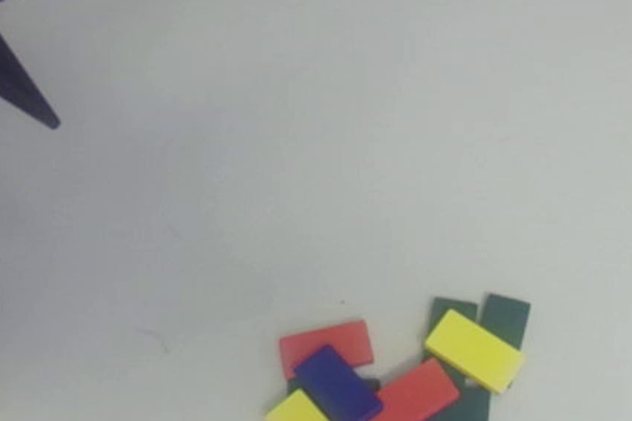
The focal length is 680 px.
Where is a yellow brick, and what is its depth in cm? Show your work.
Location: (462, 344)
Edge pixels: (436, 327), (514, 377)
Apparent size = √((514 - 436)² + (377 - 327)²) = 93 px
Real size ≈ 4.2 cm
Distance = focal length · real size / apparent size = 680 · 4.2 / 93 = 30.7 cm
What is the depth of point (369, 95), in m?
0.389
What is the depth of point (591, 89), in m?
0.363
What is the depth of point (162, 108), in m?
0.417
